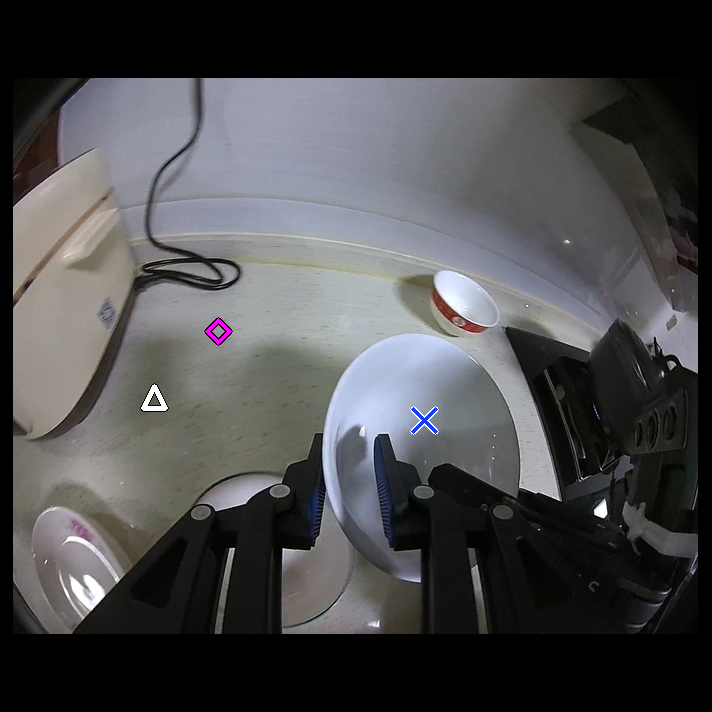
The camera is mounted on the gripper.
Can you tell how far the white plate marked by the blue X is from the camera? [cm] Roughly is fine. 14 centimetres.
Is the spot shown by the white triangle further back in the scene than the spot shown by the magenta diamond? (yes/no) No.
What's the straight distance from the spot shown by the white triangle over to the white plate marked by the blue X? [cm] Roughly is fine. 23 centimetres.
